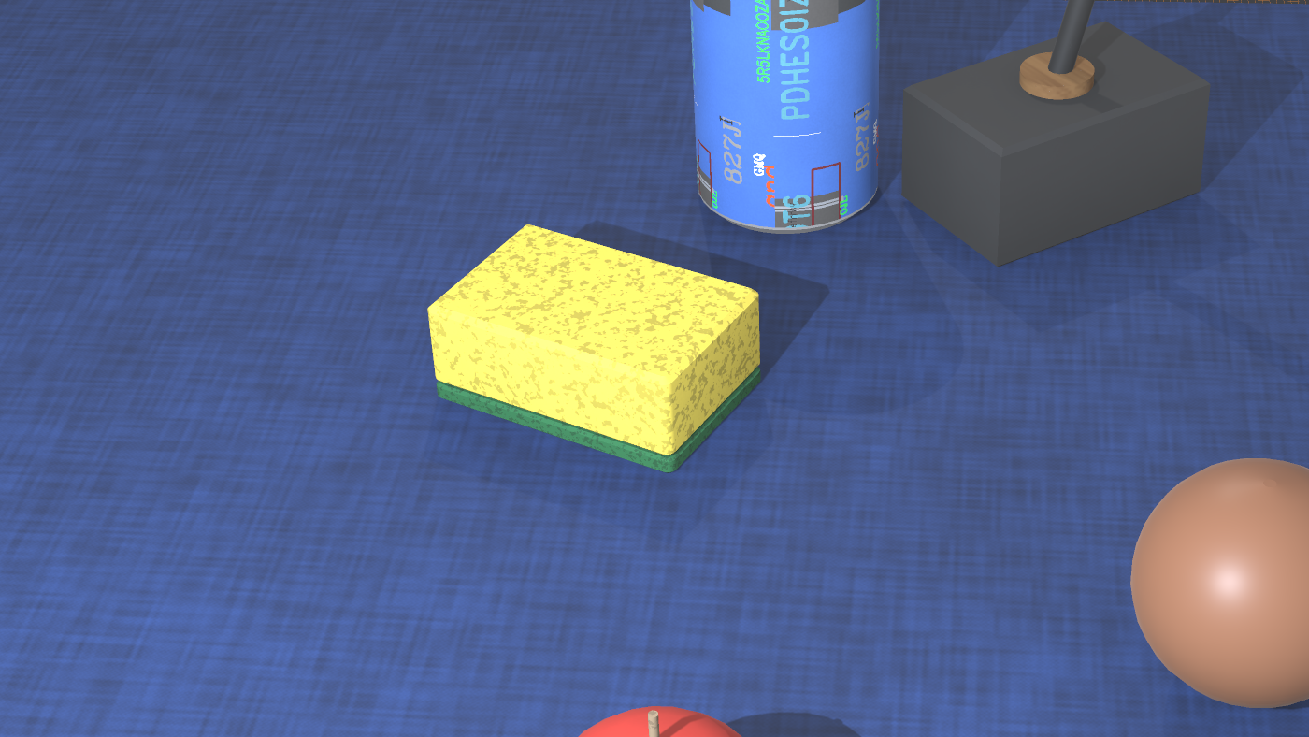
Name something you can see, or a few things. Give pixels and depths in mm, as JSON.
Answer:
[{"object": "ball", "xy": [1229, 582], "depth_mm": 624}]

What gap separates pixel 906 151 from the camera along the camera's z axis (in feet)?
2.868

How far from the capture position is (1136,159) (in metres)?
0.855

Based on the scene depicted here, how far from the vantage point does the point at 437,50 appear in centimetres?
100.1

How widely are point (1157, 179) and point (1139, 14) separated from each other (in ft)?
0.514

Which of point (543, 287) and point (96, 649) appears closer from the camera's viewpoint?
point (96, 649)

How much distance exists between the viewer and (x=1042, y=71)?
85.4 cm

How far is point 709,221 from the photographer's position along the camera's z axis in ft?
2.894

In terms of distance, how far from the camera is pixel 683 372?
746 mm

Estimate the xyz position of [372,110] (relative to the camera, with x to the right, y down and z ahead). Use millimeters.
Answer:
(-111, -102, 962)

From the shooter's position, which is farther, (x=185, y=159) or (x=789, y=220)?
(x=185, y=159)

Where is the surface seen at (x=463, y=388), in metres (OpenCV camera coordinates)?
(-0.062, 0.007, 0.790)

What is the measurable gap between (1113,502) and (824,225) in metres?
0.177

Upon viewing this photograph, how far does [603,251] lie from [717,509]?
105mm

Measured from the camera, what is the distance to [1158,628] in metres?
0.642

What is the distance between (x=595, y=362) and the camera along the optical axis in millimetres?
751

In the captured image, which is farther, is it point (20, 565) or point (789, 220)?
point (789, 220)

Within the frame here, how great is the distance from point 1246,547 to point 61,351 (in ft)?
1.356
